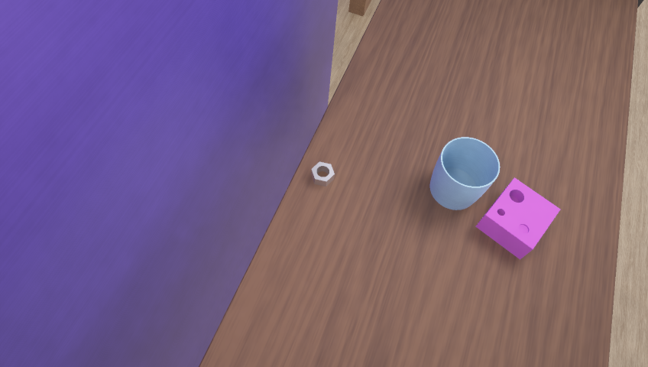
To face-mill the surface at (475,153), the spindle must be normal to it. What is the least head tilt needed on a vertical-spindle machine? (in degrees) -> 88°
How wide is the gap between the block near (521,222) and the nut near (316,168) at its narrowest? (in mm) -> 229 mm
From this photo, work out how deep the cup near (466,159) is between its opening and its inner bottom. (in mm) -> 78 mm
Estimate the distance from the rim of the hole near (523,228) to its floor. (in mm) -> 3 mm
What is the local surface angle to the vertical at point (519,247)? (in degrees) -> 0°
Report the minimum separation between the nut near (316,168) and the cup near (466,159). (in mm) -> 150 mm
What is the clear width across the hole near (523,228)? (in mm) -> 15 mm
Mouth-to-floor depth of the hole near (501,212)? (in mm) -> 14 mm
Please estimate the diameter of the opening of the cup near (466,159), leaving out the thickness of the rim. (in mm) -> 81 mm
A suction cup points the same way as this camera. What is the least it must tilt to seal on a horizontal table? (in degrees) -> 29°
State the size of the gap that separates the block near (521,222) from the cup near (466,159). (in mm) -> 20 mm
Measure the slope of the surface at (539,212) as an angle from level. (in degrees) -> 0°
